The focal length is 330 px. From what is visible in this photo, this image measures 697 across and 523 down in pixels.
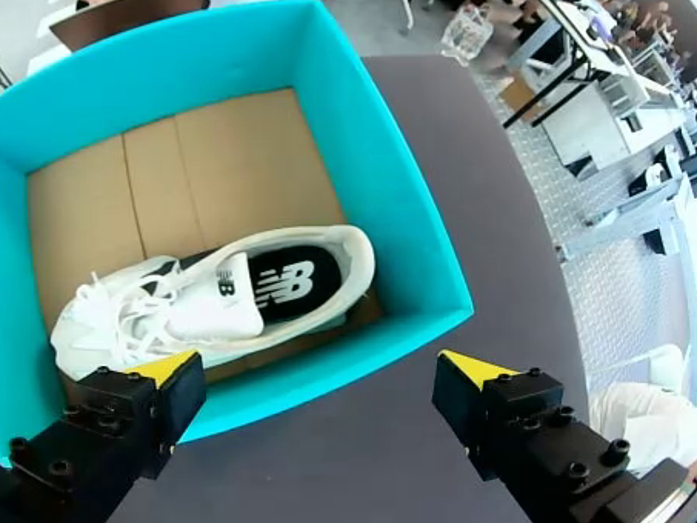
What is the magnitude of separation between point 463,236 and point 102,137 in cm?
44.6

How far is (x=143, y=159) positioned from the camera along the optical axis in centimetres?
28.2

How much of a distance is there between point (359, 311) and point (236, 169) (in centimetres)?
19.2

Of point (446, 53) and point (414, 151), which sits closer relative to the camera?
point (414, 151)

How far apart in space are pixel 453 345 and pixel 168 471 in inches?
13.46

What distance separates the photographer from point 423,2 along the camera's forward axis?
64.34 inches

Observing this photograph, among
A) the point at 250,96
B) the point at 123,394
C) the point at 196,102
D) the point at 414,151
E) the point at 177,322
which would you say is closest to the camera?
the point at 123,394

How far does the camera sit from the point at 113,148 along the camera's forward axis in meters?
0.270

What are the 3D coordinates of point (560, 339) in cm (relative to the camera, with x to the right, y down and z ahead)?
(33.3, 12.6, 41.8)

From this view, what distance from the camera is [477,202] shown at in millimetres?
406

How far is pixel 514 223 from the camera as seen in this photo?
1.380 feet

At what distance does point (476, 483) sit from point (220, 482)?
31.8cm

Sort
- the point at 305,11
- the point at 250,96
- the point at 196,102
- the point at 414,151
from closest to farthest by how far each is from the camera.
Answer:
the point at 305,11, the point at 196,102, the point at 250,96, the point at 414,151

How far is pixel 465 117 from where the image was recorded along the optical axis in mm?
432

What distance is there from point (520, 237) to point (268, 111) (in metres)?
0.376

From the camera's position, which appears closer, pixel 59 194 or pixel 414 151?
pixel 59 194

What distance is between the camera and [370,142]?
0.246 m

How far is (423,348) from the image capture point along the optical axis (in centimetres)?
34.3

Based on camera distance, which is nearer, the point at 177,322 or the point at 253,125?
the point at 177,322

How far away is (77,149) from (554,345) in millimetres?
686

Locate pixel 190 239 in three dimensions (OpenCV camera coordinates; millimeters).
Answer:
(-154, -20, 288)

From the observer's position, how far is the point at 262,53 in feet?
0.876

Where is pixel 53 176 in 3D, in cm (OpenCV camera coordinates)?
(-33.1, -9.0, 24.1)
